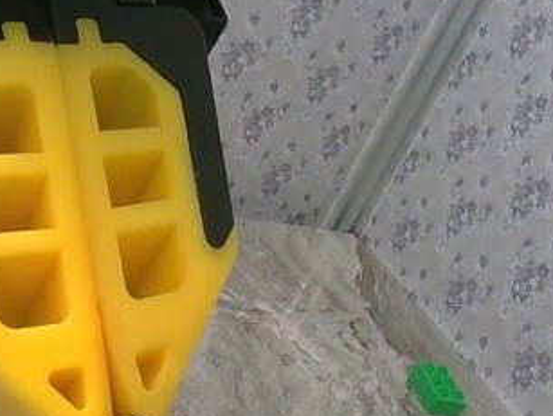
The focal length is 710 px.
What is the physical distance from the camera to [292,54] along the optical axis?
0.797 meters

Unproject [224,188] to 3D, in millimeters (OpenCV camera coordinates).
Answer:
(-9, -3, 117)

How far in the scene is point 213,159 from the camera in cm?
11.7

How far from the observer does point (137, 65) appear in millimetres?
112

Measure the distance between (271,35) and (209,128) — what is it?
678 millimetres

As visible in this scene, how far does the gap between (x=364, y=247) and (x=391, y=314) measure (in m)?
0.139

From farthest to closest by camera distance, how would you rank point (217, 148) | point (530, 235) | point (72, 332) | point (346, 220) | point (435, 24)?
point (346, 220)
point (435, 24)
point (530, 235)
point (217, 148)
point (72, 332)

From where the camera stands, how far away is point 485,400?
711 mm

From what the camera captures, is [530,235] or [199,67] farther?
[530,235]

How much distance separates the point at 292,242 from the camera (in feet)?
2.690

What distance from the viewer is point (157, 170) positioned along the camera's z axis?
11.2 centimetres

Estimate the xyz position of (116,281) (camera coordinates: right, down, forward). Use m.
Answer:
(-0.024, 0.011, 0.101)

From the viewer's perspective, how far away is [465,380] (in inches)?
28.63

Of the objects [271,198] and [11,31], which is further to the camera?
[271,198]

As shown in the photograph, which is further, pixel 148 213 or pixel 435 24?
pixel 435 24

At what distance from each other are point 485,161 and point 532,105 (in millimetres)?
75

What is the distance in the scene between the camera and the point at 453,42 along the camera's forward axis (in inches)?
33.62

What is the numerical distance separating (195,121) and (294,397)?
0.487 m

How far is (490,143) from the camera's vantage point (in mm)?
808

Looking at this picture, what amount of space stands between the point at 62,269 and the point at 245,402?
466mm

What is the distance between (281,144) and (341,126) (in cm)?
7.9

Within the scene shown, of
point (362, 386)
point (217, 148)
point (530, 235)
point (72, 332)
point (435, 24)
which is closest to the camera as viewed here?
point (72, 332)

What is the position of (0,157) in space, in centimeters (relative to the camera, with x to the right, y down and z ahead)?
(-3.8, -0.7, 9.4)
